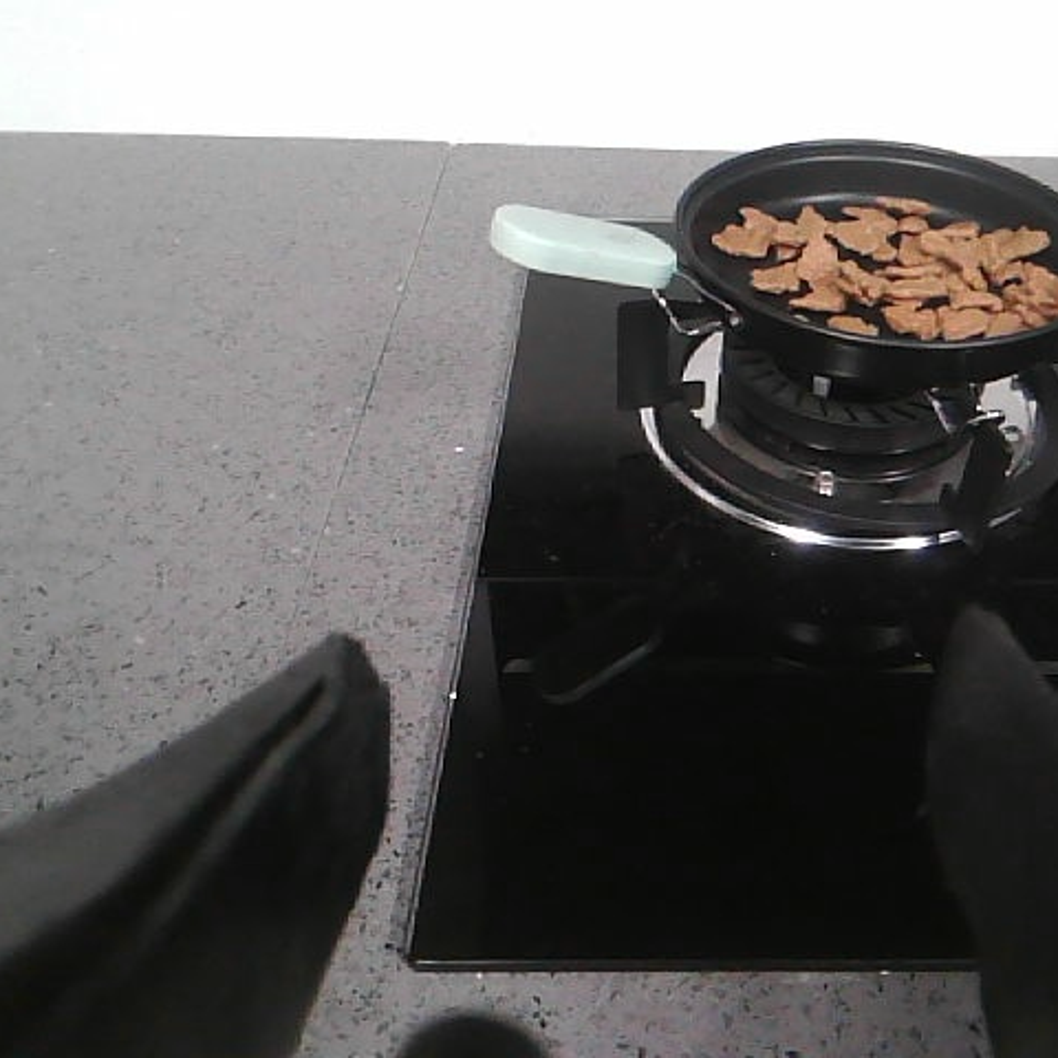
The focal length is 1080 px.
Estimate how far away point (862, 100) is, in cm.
66.3
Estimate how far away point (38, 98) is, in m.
0.65
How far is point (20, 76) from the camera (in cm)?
64.0
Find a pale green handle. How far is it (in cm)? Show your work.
Pixel: (543, 241)
Edge pixels: (492, 230), (676, 266)
Size in pixels = √((676 − 492)² + (266 − 230)²) = 187 px
Real size ≈ 6.1 cm
Depth = focal length × real size ÷ size in pixels = 1080 × 6.1 ÷ 187 = 35.2 cm
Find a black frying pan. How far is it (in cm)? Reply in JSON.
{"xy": [827, 175], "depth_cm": 47.6}
